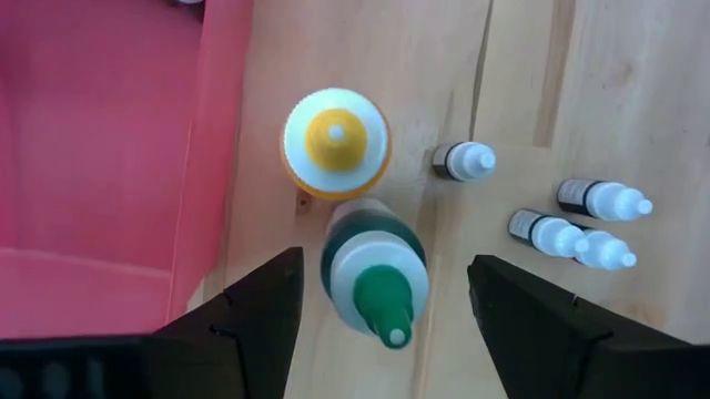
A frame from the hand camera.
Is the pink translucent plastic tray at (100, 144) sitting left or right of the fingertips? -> left
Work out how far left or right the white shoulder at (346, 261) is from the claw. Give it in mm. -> left by 13
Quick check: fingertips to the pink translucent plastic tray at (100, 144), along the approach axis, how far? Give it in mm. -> 81
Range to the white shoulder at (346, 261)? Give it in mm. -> 96
